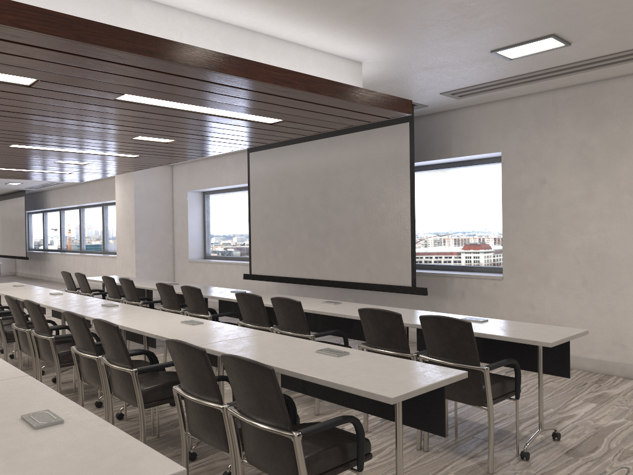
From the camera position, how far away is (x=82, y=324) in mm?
3719

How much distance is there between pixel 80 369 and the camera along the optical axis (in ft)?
13.4

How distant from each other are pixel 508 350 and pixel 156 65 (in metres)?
3.12

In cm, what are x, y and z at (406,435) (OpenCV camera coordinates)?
(64, 141, 392)

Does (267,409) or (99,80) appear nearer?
(267,409)

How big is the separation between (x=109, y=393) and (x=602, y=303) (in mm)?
4639

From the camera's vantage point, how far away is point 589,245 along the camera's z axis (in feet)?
18.3

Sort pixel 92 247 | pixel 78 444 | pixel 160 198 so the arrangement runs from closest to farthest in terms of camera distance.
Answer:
pixel 78 444 → pixel 160 198 → pixel 92 247

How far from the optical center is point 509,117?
20.3ft

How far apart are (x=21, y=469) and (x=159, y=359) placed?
498cm

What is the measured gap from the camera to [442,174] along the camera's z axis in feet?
24.0

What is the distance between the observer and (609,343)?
5455 millimetres

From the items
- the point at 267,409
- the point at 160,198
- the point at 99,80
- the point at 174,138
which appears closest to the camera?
the point at 267,409

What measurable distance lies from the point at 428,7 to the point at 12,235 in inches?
731

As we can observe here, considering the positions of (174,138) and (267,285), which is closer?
(174,138)

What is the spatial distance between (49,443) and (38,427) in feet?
0.57

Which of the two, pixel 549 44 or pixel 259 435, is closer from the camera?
pixel 259 435

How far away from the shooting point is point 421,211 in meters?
7.58

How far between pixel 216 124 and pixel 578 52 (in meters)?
3.20

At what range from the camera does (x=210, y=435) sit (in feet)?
9.04

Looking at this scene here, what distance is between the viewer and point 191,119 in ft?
15.8

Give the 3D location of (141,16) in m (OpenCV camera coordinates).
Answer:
(-1.08, -1.37, 3.39)

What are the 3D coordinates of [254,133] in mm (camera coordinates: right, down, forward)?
(-623, -1052, 5555)
